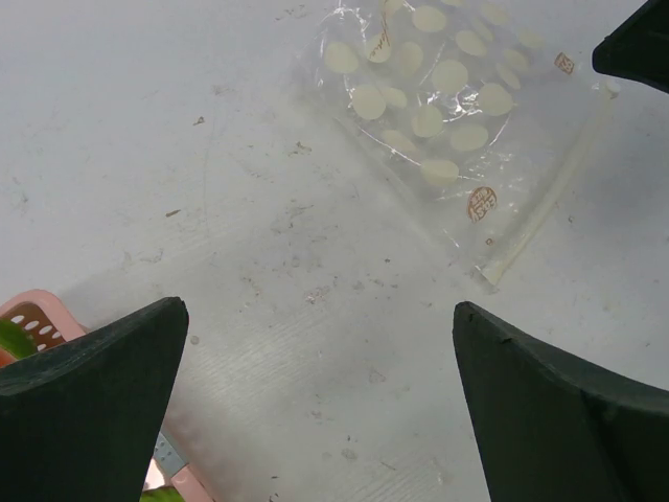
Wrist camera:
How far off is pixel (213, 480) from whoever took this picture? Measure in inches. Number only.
12.6
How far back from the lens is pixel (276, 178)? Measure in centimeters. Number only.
39.9
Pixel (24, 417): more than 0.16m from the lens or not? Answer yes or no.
no
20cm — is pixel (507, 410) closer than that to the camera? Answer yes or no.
yes
